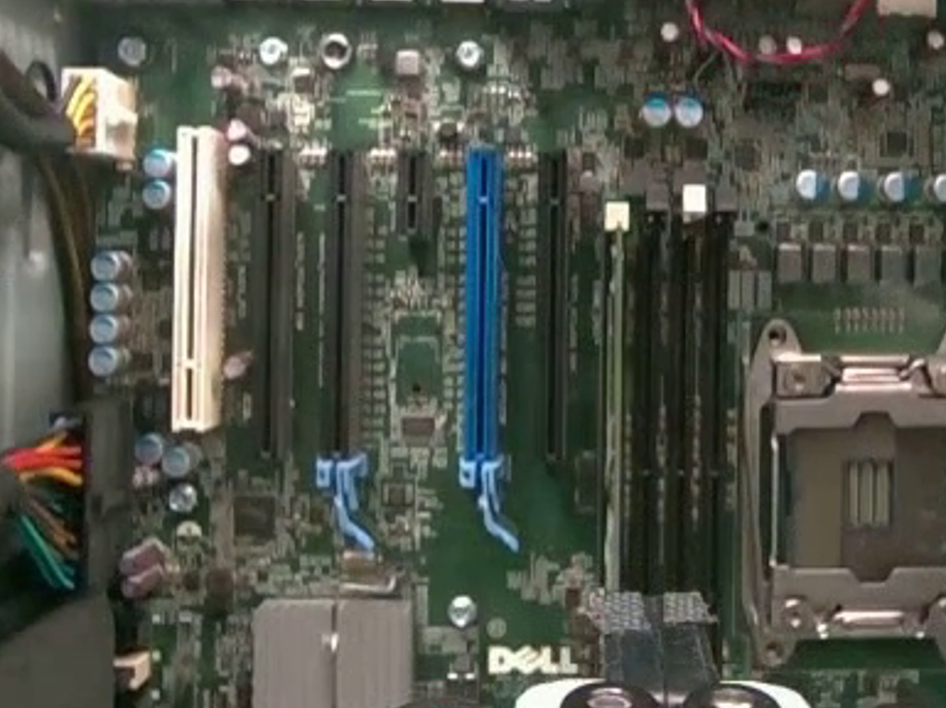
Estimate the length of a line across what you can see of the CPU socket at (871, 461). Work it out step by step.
True size ≈ 8.3 cm
Endpoints: (871, 357), (871, 637)
Size in pixels = 637 - 357 = 280 px
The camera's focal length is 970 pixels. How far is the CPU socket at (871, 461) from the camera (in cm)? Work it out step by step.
Distance from the camera = focal length * true size / size in pixels = 970 * 8.3 / 280 = 28.8 cm
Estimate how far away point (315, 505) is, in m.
0.287
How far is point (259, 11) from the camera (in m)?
0.289
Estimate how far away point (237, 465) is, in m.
0.286
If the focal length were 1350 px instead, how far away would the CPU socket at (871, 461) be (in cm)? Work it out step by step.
Distance from the camera = focal length * true size / size in pixels = 1350 * 8.3 / 280 = 40.0 cm
